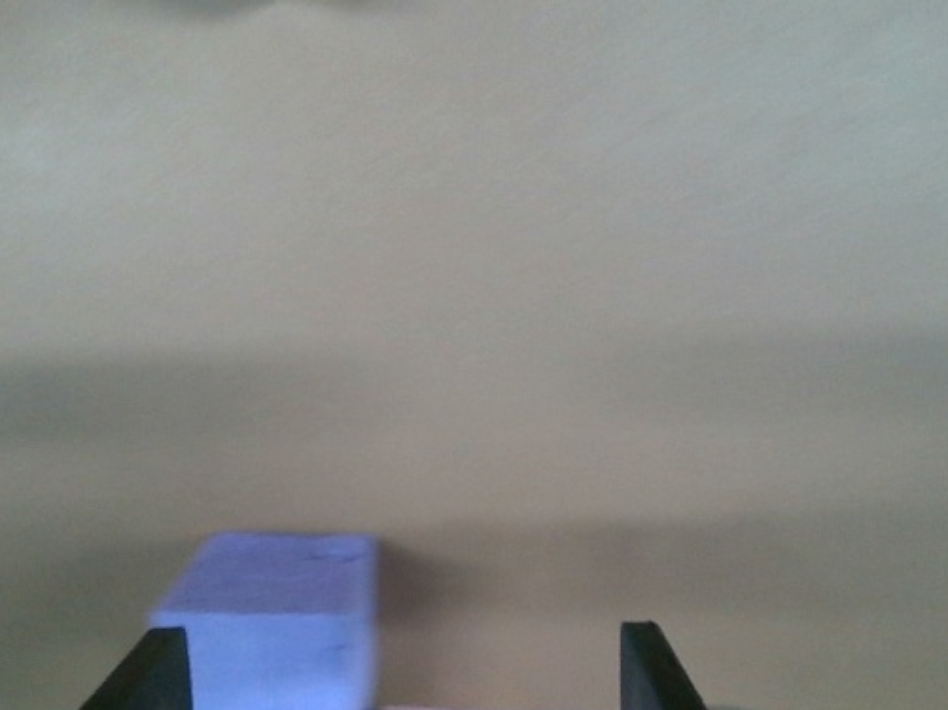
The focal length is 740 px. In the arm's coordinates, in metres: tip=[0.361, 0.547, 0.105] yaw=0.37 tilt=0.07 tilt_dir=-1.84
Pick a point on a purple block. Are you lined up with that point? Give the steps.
Purple block: at (277, 657)
Going straight down, the gripper lands at: (436, 477)
Error right in the image ≈ -0.047 m
Error up in the image ≈ -0.039 m
Image right, in the arm's axes = (cos(yaw), sin(yaw)) = (cos(0.37), sin(0.37)) = (0.932, 0.362)
Image up, in the arm's axes = (-sin(yaw), cos(yaw)) = (-0.362, 0.932)
Move = error right × image right + error up × image up = -0.047 × (0.932, 0.362) + (-0.039) × (-0.362, 0.932) = (-0.030, -0.053) m
New position = tip + move = (0.361, 0.547) + (-0.030, -0.053) = (0.331, 0.494) m
Distance to move = √((-0.030)² + (-0.053)²) = 0.061 m
Lined up (within 0.02 m)? 0.061 ≥ 0.02, so no
